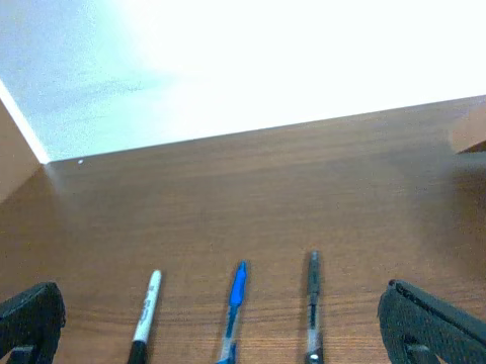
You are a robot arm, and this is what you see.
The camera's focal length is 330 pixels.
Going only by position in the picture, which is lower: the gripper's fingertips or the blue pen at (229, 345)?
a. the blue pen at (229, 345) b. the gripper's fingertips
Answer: a
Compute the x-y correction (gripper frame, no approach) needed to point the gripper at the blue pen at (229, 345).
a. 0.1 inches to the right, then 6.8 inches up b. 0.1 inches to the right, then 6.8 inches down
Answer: b
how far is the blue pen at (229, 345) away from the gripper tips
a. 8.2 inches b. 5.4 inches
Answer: a
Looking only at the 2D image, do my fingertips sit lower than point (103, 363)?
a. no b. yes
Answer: a
